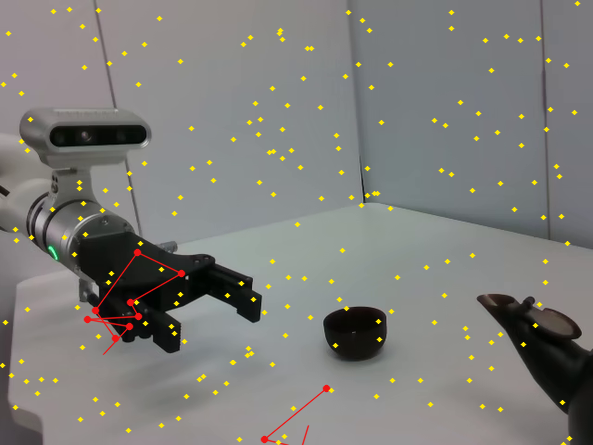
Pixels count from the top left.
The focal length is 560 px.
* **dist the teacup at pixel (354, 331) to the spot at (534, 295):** 7.4 inches
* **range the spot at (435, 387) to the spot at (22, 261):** 24.9 inches
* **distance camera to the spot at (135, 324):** 14.0 inches
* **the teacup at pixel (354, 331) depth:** 18.6 inches
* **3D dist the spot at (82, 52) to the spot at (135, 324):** 22.2 inches
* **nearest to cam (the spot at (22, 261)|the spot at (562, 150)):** The spot at (562, 150)
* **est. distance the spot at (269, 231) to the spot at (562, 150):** 17.7 inches
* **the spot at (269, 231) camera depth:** 36.0 inches
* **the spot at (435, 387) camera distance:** 15.6 inches
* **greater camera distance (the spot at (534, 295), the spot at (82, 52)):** The spot at (82, 52)
